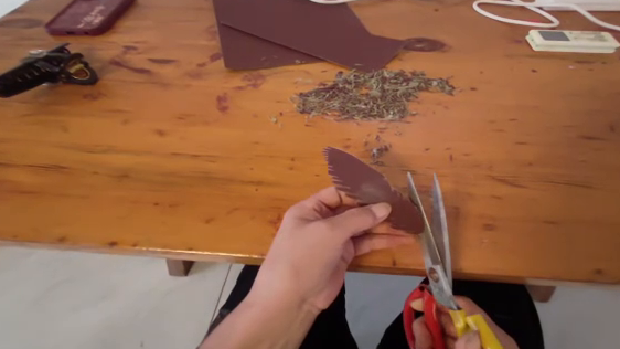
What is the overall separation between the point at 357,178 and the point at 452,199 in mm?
109

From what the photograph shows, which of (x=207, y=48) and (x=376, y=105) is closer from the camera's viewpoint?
(x=376, y=105)

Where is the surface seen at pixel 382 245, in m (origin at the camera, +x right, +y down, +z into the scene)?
(0.059, 0.073, 0.272)

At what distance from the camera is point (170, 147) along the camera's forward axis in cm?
37.6

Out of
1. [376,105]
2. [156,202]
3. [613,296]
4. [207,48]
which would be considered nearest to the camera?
[156,202]

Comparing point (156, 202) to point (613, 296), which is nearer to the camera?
point (156, 202)

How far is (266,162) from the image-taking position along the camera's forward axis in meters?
0.355

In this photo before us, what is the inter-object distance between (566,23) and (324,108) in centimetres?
47.8

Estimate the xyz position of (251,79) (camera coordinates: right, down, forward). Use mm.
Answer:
(-72, -162, 440)

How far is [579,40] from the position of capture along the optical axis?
0.434 metres

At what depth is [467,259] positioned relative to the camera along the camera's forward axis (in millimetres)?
275

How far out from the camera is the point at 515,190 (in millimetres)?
313

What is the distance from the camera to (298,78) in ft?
1.433

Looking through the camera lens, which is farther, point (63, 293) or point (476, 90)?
point (63, 293)

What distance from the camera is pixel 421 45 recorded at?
466 millimetres

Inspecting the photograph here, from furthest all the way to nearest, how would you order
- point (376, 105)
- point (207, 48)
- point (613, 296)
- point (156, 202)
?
point (613, 296) > point (207, 48) > point (376, 105) > point (156, 202)

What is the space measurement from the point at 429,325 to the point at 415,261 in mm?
63

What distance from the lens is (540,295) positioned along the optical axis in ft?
2.843

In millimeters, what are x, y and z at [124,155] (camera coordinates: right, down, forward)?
(-184, -26, 372)

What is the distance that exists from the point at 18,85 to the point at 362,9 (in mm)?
488

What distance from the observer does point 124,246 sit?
311 millimetres

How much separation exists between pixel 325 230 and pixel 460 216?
0.478ft

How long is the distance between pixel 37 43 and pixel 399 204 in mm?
581
